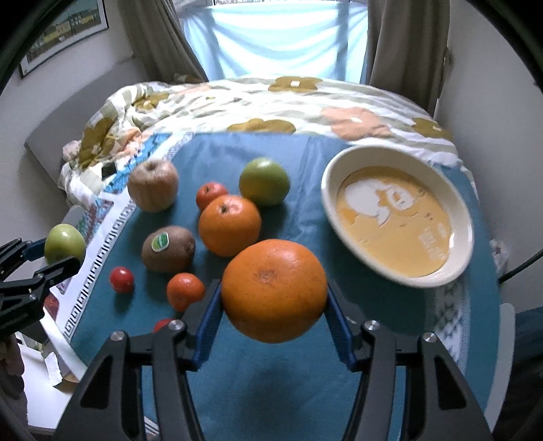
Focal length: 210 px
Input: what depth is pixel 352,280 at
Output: 182 mm.
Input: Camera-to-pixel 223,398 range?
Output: 131 mm.
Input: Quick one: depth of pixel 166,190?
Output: 223 mm.
